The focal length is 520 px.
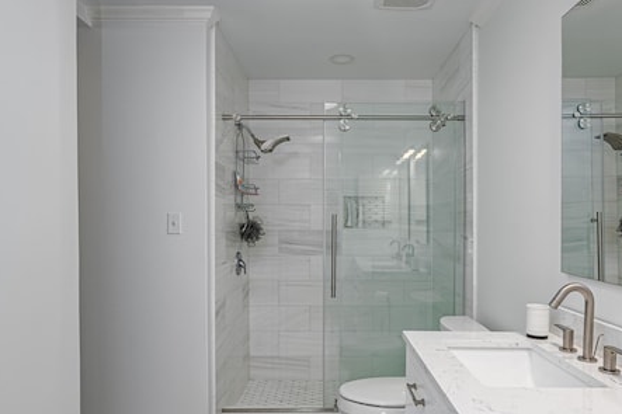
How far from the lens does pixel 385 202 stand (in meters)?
2.88

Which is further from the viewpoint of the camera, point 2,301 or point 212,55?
point 212,55

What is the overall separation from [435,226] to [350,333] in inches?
30.5

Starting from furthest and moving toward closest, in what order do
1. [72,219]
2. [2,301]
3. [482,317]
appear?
[482,317] > [72,219] > [2,301]

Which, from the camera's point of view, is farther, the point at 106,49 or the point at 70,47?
the point at 106,49

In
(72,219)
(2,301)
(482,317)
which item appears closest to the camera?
(2,301)

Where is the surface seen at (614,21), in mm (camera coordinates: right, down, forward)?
(857, -522, 1452)

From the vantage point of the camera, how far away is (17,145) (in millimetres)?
1531

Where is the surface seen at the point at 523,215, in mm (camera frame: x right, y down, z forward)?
(876, 36, 2104)

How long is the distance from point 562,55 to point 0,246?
1.81 metres

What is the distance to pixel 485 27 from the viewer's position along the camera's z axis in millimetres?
2645

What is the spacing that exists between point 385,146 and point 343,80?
1273 millimetres

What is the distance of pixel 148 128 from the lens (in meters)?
2.73

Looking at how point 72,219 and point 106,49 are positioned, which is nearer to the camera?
point 72,219

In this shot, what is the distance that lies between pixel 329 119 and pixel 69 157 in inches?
58.9

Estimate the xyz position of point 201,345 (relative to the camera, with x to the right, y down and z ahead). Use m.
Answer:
(-0.57, 0.73, 2.70)

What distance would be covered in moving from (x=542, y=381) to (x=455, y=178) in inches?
65.3

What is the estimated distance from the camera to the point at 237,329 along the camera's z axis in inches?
139

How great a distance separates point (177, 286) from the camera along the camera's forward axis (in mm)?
2709

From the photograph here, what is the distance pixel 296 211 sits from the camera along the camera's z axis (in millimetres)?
3969

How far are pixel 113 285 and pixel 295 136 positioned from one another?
71.2 inches

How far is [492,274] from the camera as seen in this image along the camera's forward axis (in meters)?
2.48

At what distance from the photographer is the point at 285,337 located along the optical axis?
13.0 ft
